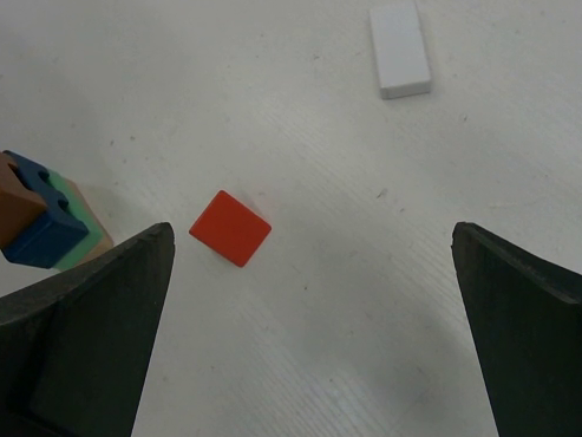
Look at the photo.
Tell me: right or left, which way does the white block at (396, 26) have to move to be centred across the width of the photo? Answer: left
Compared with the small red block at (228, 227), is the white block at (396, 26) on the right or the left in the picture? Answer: right
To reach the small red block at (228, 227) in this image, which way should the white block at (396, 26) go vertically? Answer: down
